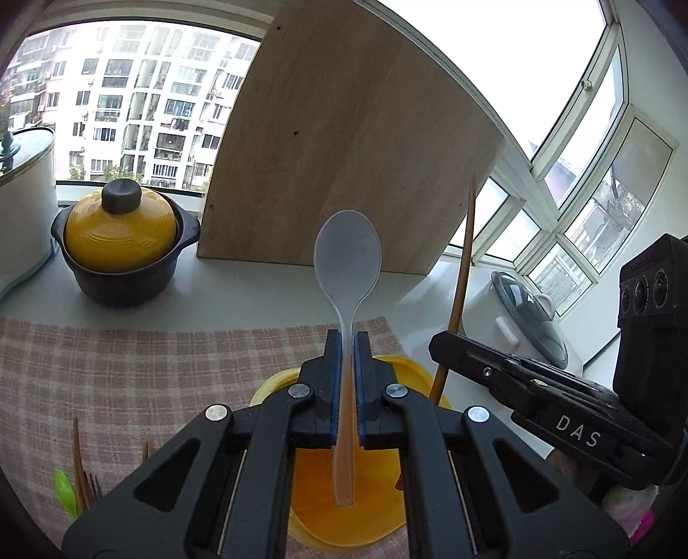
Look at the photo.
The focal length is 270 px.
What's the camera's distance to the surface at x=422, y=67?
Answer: The camera is 0.302 m from the surface at x=422, y=67.
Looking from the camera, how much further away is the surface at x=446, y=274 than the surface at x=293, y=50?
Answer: The surface at x=446, y=274 is farther by 0.530 m.
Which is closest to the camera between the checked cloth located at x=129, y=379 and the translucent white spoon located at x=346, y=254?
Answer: Going with the translucent white spoon.
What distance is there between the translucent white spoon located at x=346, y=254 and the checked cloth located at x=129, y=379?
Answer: That's roughly 0.248 m.
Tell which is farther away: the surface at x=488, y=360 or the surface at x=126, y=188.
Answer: Looks like the surface at x=126, y=188.
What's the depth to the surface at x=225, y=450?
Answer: The camera is 0.054 m from the surface at x=225, y=450.
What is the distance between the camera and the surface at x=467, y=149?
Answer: Somewhere near 0.455 m.
